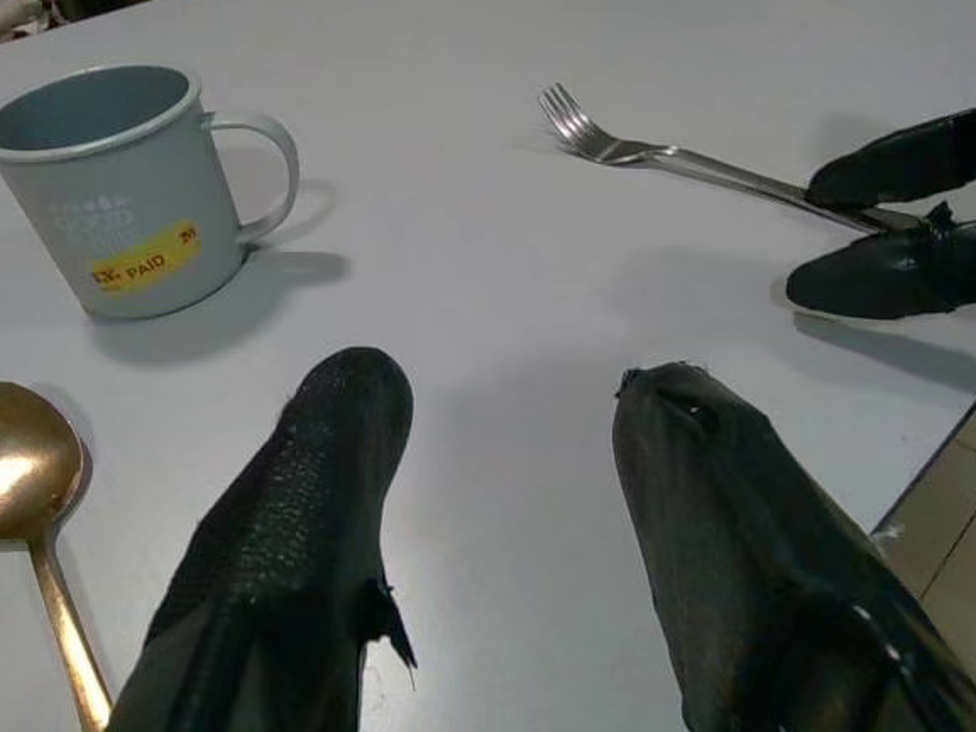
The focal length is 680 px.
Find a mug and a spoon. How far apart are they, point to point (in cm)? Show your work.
Mug: at (104, 156), depth ≈ 22.3 cm
Spoon: at (14, 460), depth ≈ 21.5 cm
Gap across the image ≈ 10.2 cm
Depth gap = 22.3 - 21.5 = 0.8 cm
Total distance = sqrt(gap across the image^2 + depth gap^2) = sqrt(10.2^2 + 0.8^2) = 10.2 cm
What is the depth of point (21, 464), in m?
0.215
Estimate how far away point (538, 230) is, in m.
0.298
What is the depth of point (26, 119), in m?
0.260
